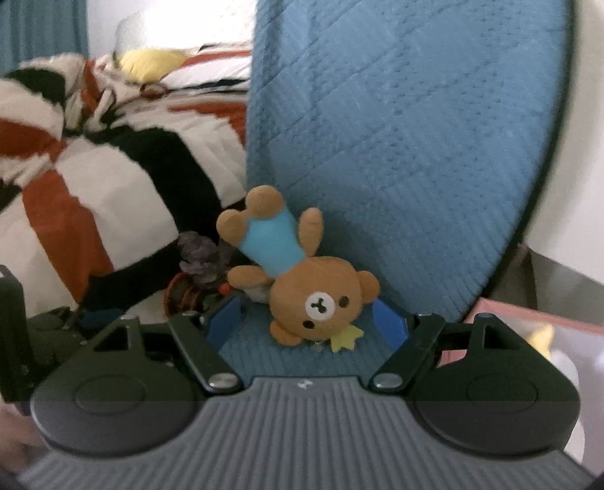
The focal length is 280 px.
sensor-to-point at 507,199 distance ... 19.3 cm.
distance camera to the yellow pillow seen at 150,65 ... 85.1 cm.
depth of the point at 116,123 ... 49.4 cm.
more distant of the point at 540,171 / the point at 284,84 ... The point at 284,84.
larger camera distance the point at 348,334 or the point at 394,57 ... The point at 348,334.
the point at 101,227 z distance from camera ... 26.4 cm.
